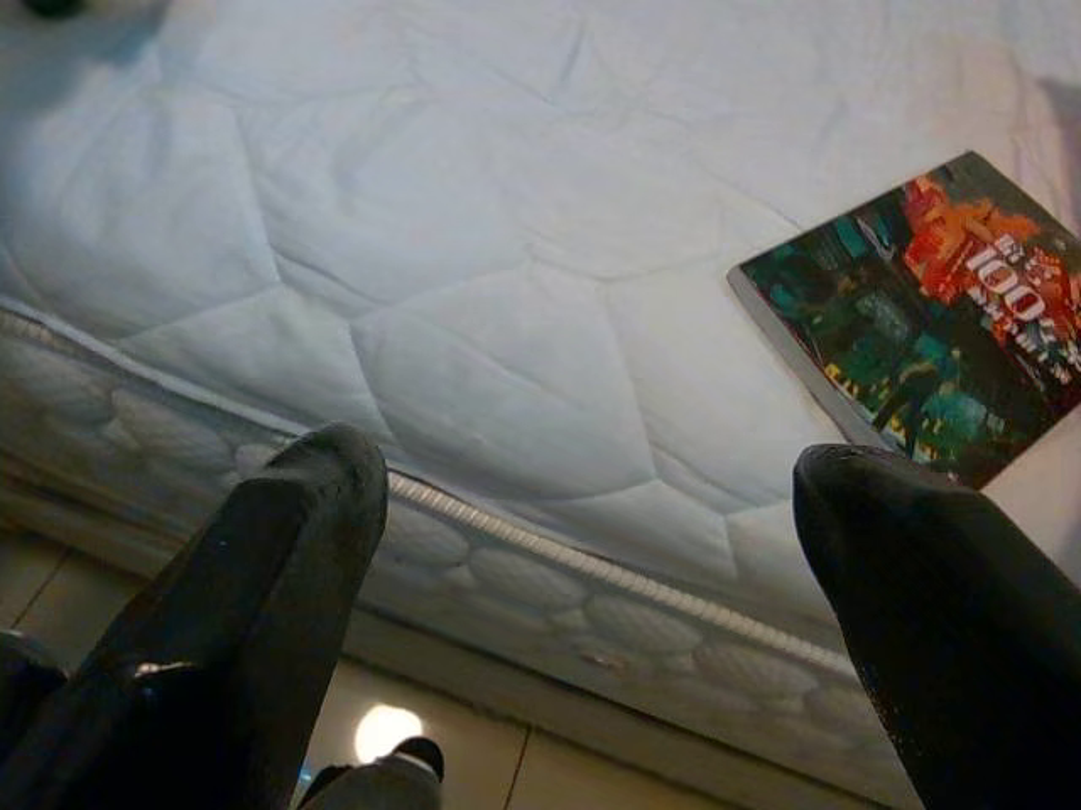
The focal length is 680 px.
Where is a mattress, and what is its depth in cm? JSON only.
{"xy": [445, 226], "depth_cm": 30.3}
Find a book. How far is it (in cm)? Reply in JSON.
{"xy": [924, 311], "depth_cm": 31.3}
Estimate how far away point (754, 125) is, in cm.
36.2
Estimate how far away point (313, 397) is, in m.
0.313
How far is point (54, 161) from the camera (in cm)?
28.8
